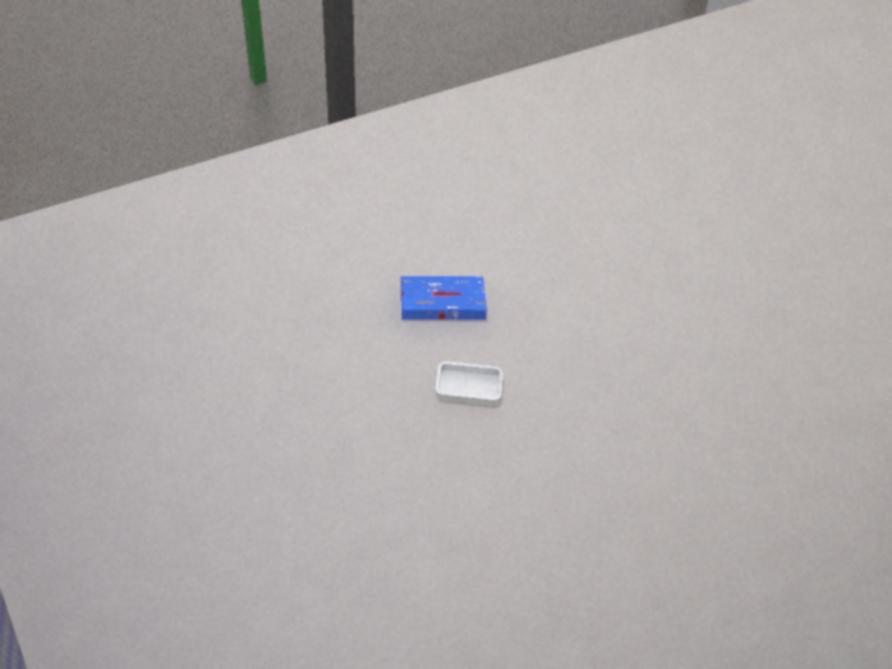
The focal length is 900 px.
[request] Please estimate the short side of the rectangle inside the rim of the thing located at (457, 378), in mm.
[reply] about 44 mm
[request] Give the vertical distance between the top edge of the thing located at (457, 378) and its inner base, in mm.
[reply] about 10 mm
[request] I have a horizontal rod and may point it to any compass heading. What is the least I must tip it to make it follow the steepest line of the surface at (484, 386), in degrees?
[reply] about 0 deg
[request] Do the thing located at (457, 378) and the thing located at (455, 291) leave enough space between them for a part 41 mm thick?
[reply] yes
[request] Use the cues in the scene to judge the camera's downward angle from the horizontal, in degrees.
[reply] about 46 deg
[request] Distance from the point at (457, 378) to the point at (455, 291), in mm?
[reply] about 131 mm
